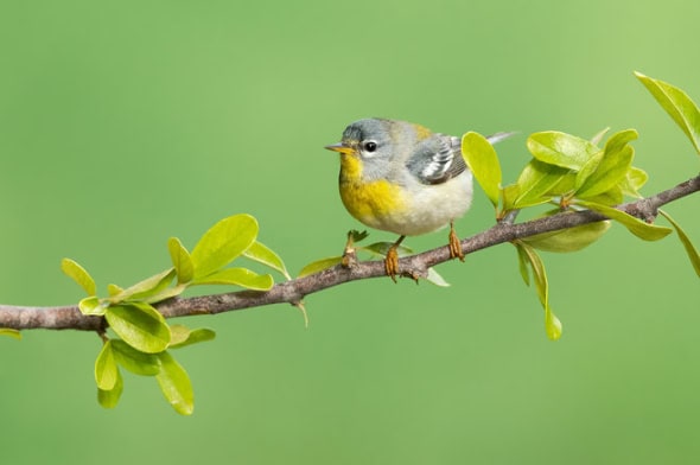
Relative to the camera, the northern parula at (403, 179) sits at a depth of 590 millimetres.
